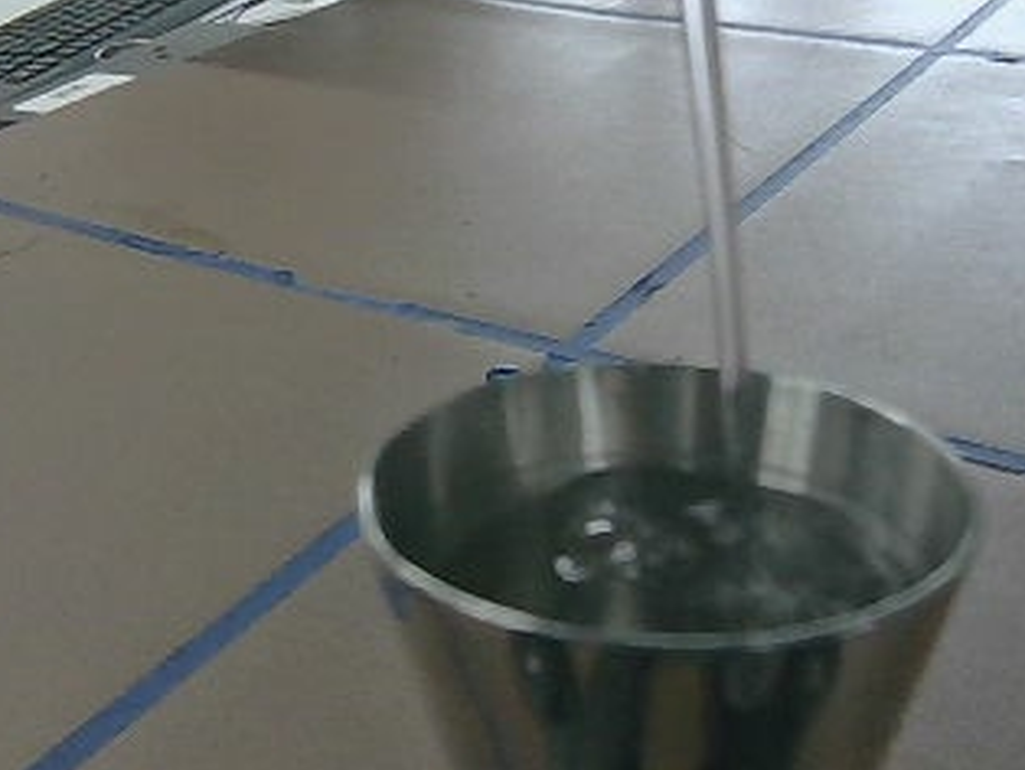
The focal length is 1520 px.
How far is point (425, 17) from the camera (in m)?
0.973
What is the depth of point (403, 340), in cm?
55.8
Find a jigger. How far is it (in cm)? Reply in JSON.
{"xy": [667, 761], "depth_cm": 17.3}
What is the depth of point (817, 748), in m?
0.179
